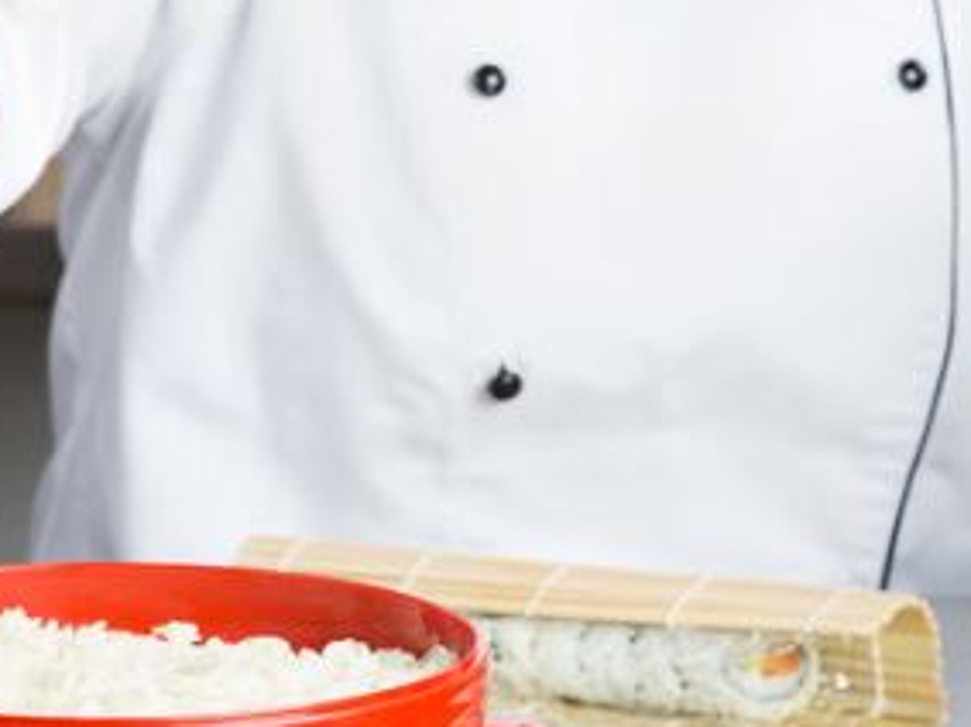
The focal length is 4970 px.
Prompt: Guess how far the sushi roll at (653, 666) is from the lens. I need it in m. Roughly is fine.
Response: 1.6 m.

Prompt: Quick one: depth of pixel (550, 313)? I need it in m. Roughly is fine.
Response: The camera is 2.0 m from pixel (550, 313).

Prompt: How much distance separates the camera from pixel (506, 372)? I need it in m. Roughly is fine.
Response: It's 2.0 m away.

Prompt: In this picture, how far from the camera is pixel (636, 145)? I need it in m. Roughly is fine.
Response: 2.0 m or so.

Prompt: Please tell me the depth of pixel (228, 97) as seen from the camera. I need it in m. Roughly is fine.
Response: Somewhere near 2.0 m.

